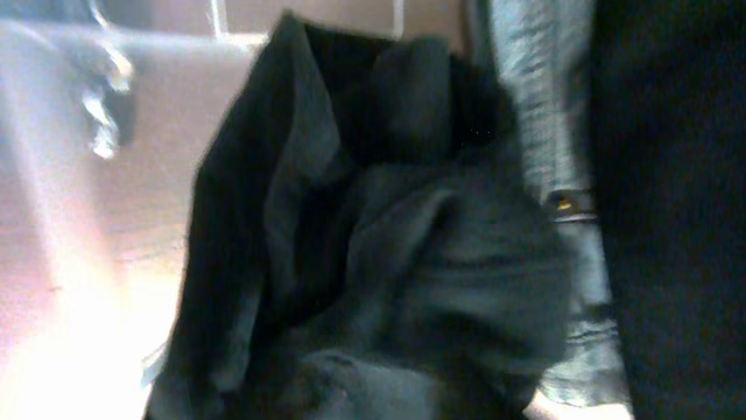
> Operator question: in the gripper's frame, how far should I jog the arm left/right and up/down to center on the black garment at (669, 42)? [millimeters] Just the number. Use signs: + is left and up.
(-74, 69)
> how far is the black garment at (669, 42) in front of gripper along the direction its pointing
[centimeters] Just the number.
3.1
